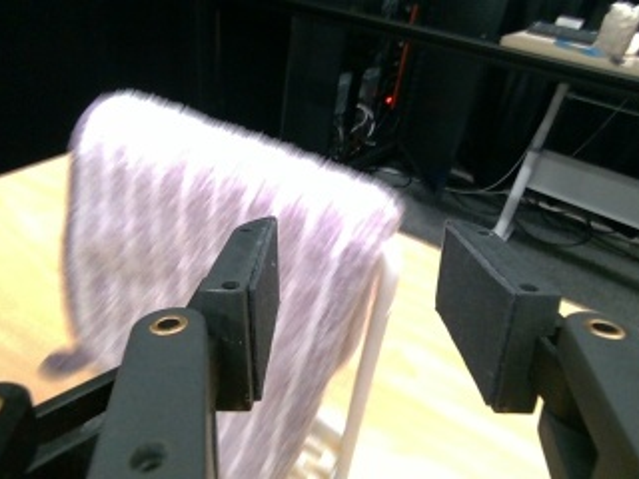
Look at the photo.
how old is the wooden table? can't tell from the photo
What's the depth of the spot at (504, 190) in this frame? 1904 millimetres
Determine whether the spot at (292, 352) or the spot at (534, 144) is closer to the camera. the spot at (292, 352)
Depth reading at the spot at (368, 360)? 177 millimetres
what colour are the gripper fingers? black
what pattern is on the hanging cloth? stripes
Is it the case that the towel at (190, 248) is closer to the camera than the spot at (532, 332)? nope
